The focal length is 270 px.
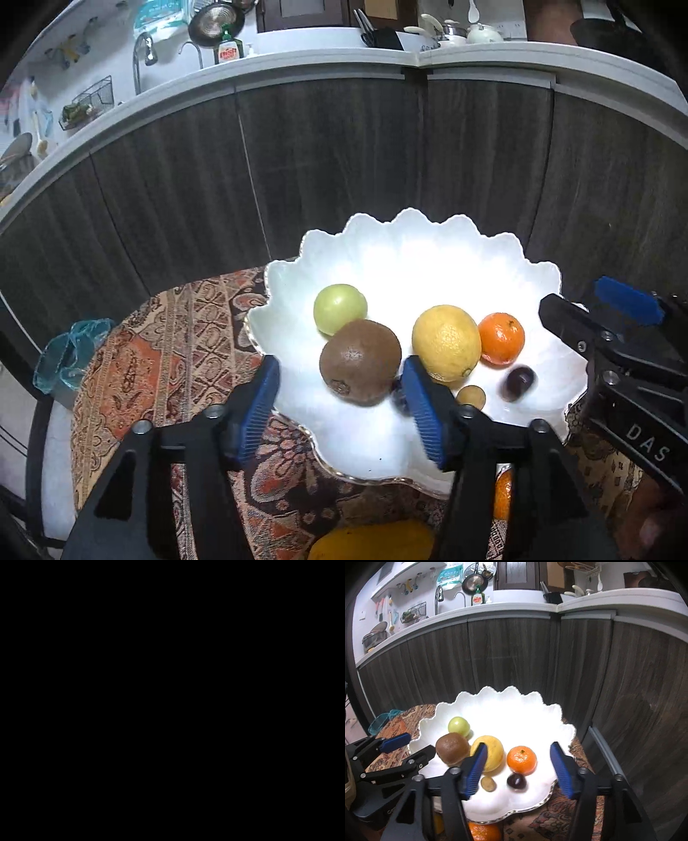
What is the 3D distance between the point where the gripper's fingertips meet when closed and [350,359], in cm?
4.0

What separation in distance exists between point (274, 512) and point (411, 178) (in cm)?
73.8

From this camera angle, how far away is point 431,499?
13.2 cm

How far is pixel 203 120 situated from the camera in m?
0.426

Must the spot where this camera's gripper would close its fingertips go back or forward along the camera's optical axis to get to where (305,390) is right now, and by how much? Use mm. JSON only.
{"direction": "forward", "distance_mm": 48}

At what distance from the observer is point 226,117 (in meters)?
0.441

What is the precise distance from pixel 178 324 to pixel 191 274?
0.444 metres

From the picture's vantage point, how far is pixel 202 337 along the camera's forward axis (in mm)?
256

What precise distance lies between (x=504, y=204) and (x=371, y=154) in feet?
1.132

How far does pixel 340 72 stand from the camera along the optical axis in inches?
17.29

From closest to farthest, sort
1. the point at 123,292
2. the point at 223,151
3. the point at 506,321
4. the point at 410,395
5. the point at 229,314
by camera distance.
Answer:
1. the point at 410,395
2. the point at 506,321
3. the point at 229,314
4. the point at 223,151
5. the point at 123,292

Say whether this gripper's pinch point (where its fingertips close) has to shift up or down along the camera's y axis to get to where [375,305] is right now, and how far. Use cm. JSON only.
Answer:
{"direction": "up", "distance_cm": 2.2}

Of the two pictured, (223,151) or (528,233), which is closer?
(528,233)

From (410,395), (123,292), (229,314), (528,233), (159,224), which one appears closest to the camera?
(410,395)

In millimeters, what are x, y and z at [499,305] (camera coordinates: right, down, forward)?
(163, 13, 239)

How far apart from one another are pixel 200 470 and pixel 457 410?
0.260ft

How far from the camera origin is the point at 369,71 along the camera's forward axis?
0.448 m

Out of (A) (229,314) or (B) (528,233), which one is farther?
(B) (528,233)

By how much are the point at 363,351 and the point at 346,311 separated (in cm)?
4.9

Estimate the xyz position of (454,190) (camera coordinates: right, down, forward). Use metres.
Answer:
(0.258, -0.230, 0.534)

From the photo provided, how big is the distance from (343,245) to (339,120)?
0.415 m

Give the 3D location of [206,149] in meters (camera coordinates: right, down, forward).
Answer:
(-0.301, -0.317, 0.470)

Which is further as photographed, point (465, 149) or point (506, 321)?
point (465, 149)

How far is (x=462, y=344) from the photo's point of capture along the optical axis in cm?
16.7

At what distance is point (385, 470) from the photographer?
117 millimetres

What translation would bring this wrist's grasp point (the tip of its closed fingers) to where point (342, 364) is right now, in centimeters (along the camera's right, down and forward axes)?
(0.1, 1.2, 3.9)

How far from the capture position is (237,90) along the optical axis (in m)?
0.408
